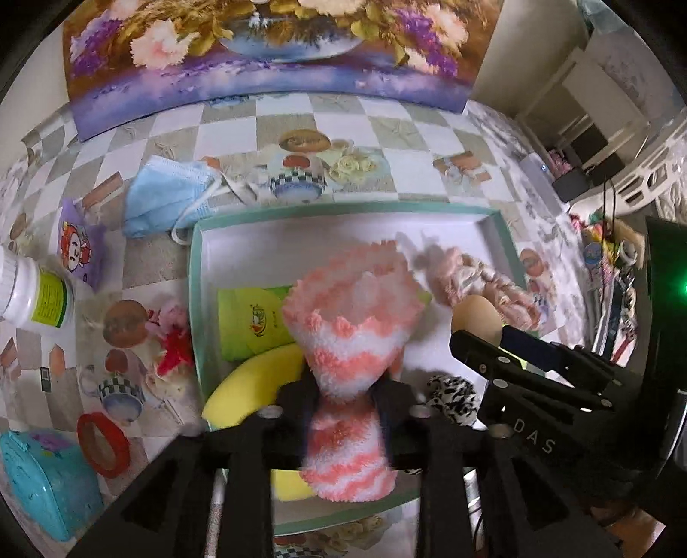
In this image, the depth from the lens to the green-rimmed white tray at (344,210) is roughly 20 cm.
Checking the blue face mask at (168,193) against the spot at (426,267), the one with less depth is the blue face mask at (168,193).
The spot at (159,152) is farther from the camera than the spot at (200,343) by 5 cm.
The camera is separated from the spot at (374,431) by 9 cm.
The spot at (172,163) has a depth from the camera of 18 cm.
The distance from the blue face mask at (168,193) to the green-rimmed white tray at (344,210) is 15 cm.
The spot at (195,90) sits 21 cm from the camera.
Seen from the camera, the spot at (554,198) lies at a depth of 31 cm.
